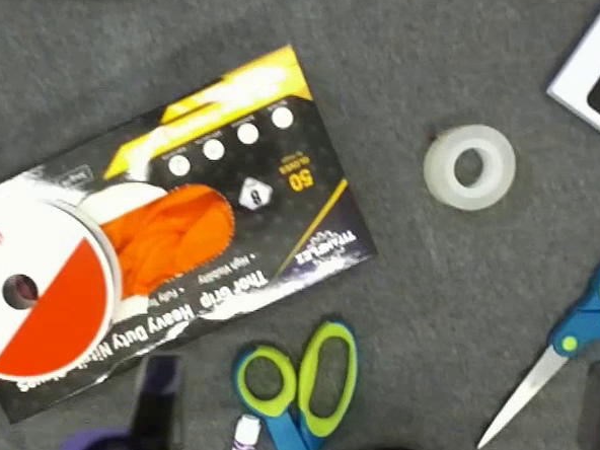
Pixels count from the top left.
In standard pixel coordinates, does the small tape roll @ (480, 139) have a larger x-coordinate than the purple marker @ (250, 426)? yes
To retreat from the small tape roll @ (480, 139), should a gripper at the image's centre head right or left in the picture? left
